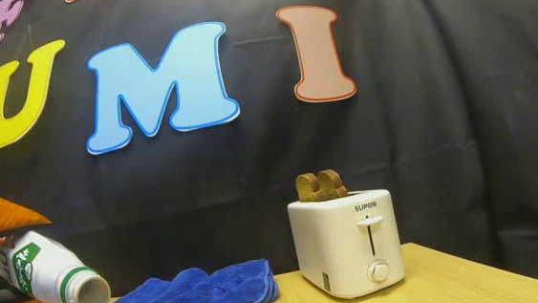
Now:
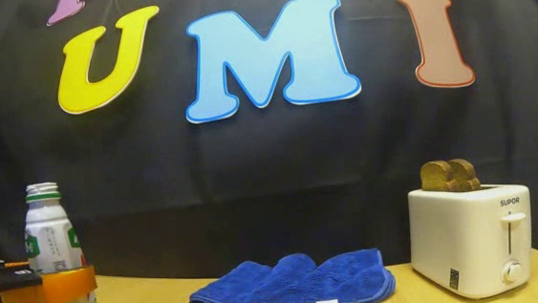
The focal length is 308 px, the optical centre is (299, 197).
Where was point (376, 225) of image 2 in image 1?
[266, 236]
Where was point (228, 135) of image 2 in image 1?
[124, 163]
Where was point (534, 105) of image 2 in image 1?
[417, 109]
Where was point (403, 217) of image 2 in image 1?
[288, 228]
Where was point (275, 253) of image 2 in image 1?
[174, 269]
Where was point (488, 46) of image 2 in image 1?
[373, 55]
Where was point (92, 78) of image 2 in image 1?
[6, 114]
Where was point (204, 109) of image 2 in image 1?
[101, 140]
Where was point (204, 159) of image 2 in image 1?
[105, 187]
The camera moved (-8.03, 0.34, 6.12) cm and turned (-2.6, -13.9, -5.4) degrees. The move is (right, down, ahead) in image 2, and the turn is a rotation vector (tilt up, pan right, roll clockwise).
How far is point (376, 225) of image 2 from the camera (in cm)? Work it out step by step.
Same point in image 1: (266, 236)
Lens distortion: too large to triangulate
Depth by eye ≈ 63.2 cm
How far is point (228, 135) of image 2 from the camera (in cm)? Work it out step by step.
Same point in image 1: (124, 163)
Lens distortion: too large to triangulate
Depth by eye ≈ 64.9 cm
